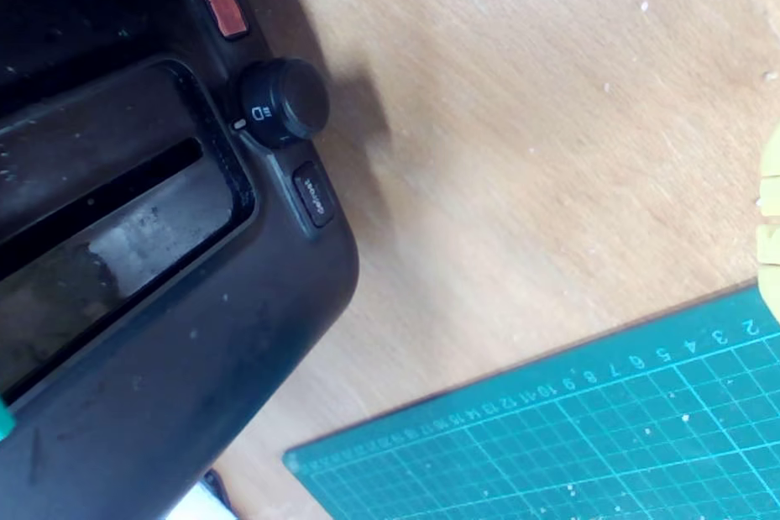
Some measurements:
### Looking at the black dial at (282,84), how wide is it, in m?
0.043 metres

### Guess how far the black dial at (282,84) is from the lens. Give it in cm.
29.6 centimetres

